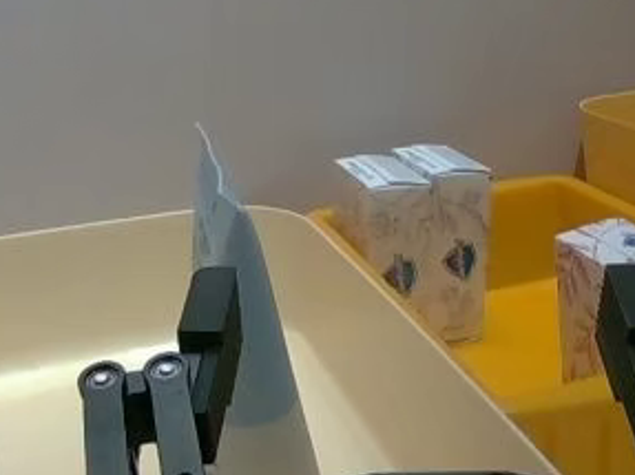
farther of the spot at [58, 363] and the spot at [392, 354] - The spot at [58, 363].
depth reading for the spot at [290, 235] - 19.2 in.
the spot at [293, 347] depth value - 18.7 in.
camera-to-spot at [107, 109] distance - 18.6 in.
